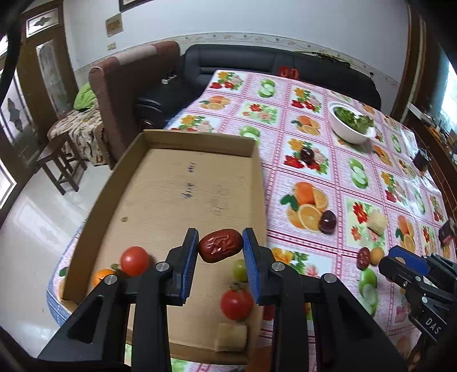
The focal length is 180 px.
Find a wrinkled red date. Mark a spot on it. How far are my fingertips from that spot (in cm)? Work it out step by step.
Where the fingertips would meet: at (219, 233), depth: about 13.1 cm
Wrinkled red date: at (220, 249), depth: about 10.6 cm
Ahead = object depth - fingertip depth = 10.6 - 13.1 = -2.5 cm
Right of the fingertips: about 0.1 cm
Down from the fingertips: about 0.4 cm
Total distance = sqrt(ahead^2 + right^2 + down^2) = sqrt((-2.5)^2 + 0.1^2 + 0.4^2) = 2.5 cm
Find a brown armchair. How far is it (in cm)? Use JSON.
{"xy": [128, 94], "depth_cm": 106.0}
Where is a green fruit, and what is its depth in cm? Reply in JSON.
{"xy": [240, 269], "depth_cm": 16.5}
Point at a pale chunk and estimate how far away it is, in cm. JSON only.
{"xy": [232, 338], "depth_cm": 11.3}
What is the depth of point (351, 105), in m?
0.409
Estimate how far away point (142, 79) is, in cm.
111.4
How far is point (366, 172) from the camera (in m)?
0.282
